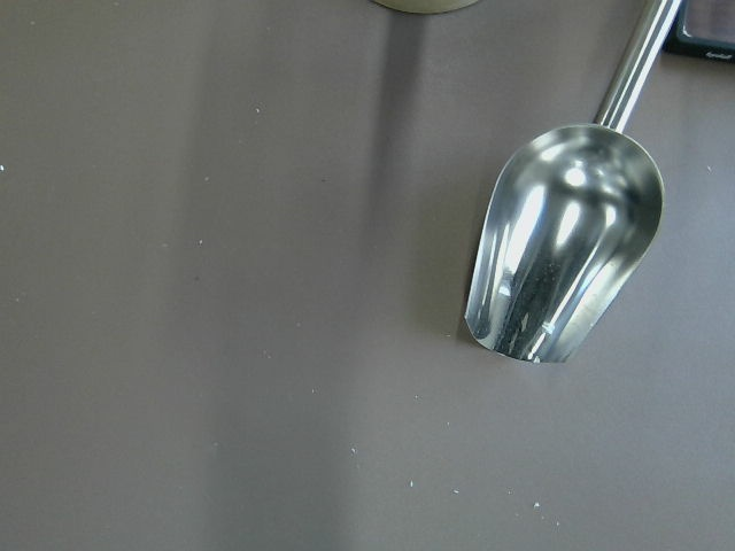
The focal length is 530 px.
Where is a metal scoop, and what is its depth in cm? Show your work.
Location: (572, 217)
Opposite edges: (534, 139), (658, 226)
Apparent size = sqrt((658 - 534)**2 + (226 - 139)**2) = 151 px
Actual size ~ 8.7 cm
Distance from the camera = focal length * actual size / apparent size = 530 * 8.7 / 151 = 30.5 cm
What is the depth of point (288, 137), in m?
0.352
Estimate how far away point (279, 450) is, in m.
0.344
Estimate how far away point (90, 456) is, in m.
0.347
